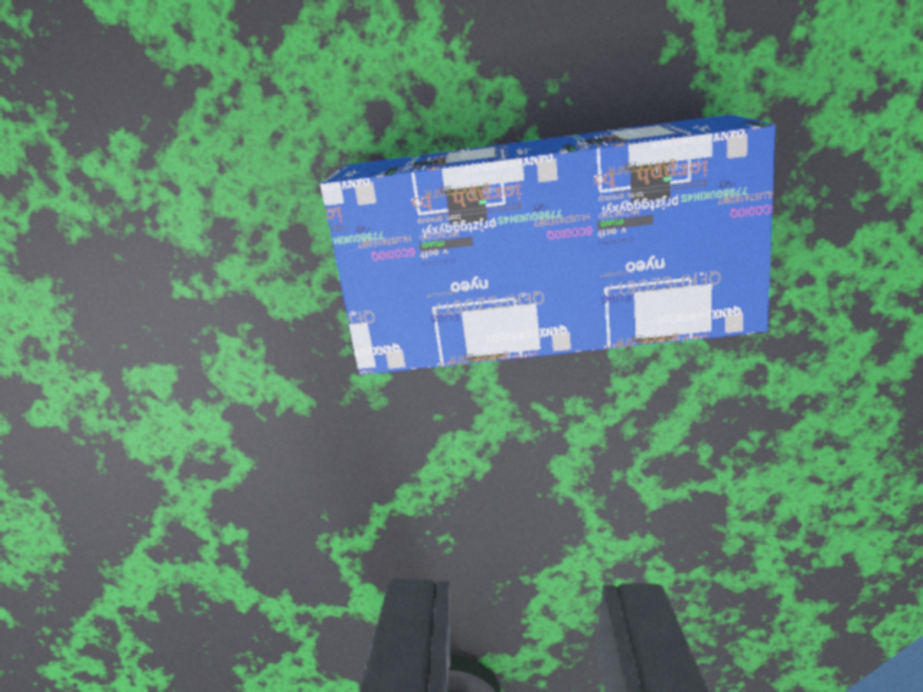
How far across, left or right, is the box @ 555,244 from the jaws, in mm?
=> 35 to the right
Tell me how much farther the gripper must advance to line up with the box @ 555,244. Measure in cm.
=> 28.2
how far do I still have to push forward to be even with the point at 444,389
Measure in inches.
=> 13.9
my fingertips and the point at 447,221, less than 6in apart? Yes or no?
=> no
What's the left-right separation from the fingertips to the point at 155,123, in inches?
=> 8.5 to the left
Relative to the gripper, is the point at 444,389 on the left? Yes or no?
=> yes
